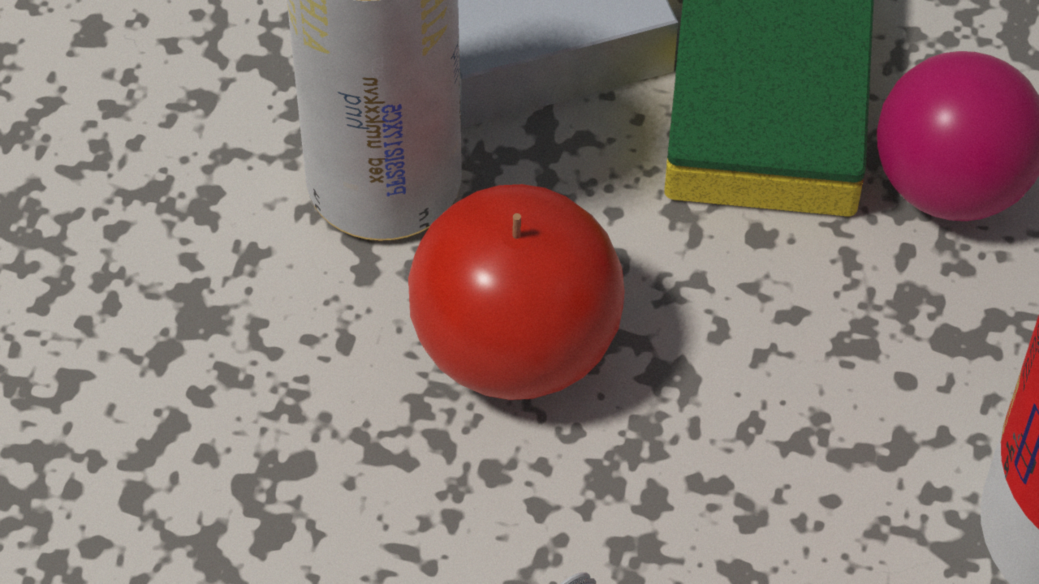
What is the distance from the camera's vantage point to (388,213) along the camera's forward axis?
85.8 cm

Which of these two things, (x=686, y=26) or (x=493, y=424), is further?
(x=686, y=26)

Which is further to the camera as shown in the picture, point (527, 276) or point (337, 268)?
point (337, 268)

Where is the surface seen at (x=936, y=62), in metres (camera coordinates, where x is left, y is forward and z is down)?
(-0.138, 0.855, -0.076)

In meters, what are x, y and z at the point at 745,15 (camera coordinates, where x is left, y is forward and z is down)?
(-0.078, 0.897, -0.096)

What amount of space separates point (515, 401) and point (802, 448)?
3.69 inches

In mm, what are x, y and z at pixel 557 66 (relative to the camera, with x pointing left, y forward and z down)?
(-13, 891, -77)

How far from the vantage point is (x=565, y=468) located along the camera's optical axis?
0.828 meters

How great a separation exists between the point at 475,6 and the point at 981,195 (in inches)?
7.32

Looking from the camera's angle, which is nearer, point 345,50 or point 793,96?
point 345,50

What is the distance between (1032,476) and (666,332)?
0.481 ft

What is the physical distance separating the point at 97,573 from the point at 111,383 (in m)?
0.069

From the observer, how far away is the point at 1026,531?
0.779 metres

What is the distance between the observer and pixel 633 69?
90.7 cm

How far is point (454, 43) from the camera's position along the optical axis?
813 millimetres

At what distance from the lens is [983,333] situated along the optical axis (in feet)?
2.812

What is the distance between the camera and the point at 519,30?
89.0 cm

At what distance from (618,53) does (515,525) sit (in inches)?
7.04

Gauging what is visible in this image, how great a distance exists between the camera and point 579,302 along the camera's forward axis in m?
0.799

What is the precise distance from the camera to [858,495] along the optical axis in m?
0.823

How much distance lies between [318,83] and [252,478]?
5.02 inches
